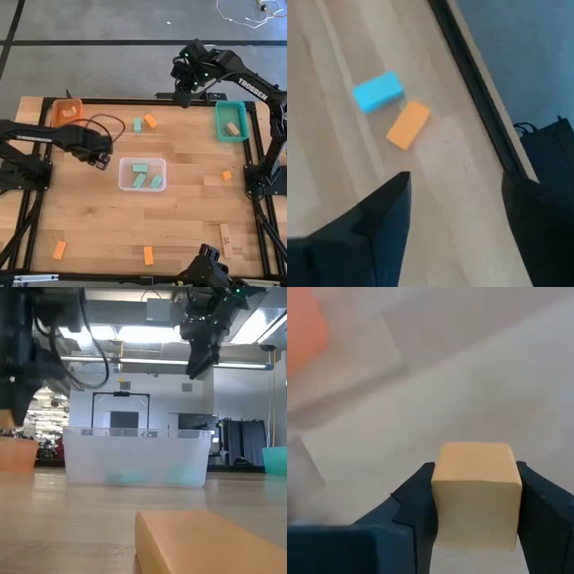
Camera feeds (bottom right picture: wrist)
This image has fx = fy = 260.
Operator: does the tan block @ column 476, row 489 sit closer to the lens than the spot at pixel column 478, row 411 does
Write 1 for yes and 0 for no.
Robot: 1
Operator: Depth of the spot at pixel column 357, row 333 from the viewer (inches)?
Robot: 7.7 inches
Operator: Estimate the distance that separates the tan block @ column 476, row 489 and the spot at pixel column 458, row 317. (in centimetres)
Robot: 14.2 centimetres
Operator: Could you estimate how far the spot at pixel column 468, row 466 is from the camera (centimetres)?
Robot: 8.7 centimetres
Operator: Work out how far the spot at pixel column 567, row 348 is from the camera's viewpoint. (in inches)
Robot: 6.8 inches
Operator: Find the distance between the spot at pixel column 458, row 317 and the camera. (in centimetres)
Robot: 18.2 centimetres
